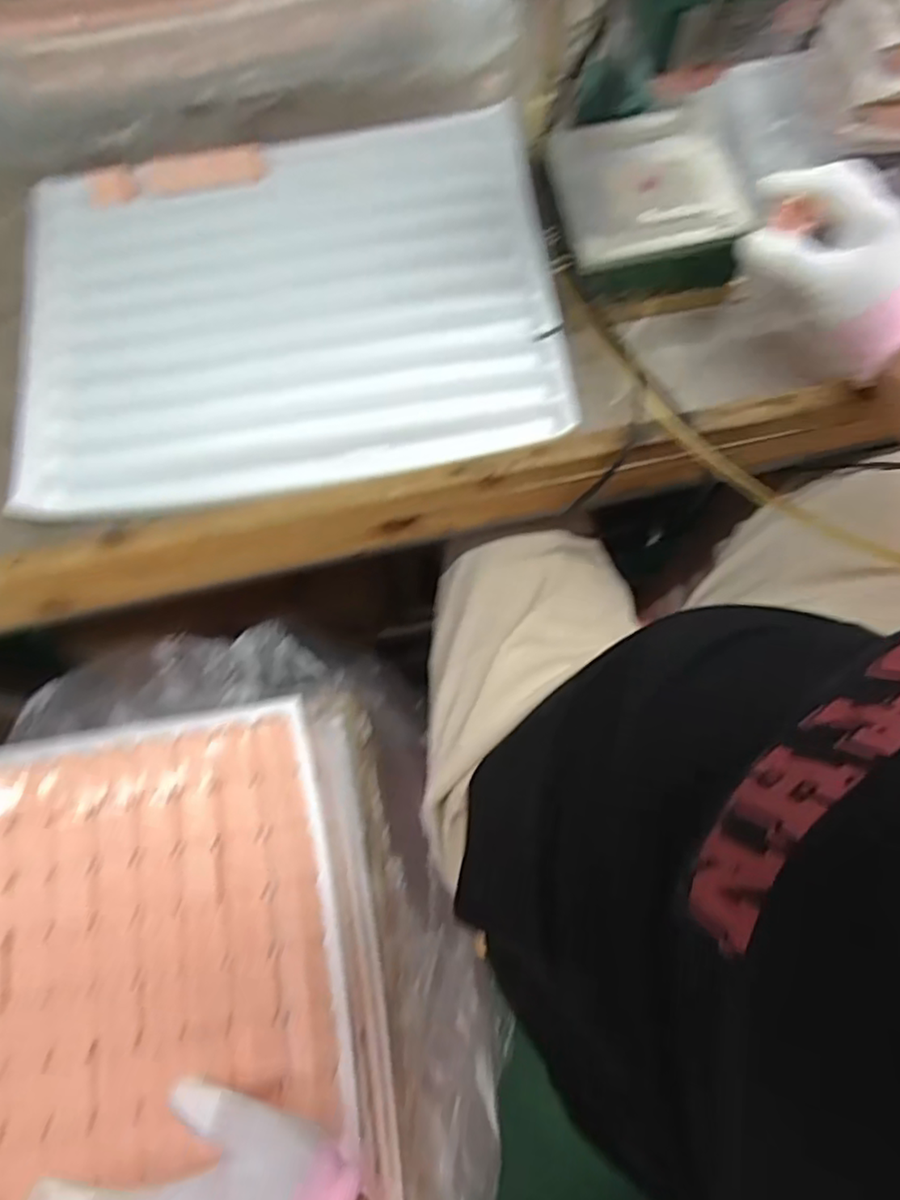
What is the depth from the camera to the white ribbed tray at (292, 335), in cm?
48.7
